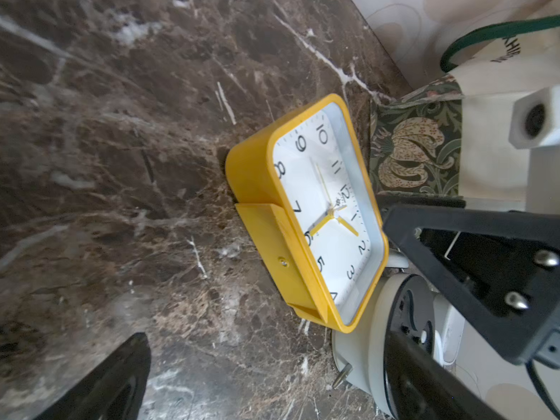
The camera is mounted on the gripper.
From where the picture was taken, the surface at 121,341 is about 11.1 cm away.
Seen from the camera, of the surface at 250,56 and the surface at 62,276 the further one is the surface at 250,56.
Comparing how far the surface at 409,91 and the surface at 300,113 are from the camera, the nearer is the surface at 300,113.
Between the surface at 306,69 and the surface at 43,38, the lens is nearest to the surface at 43,38.
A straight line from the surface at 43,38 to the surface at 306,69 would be 18.1 cm long.
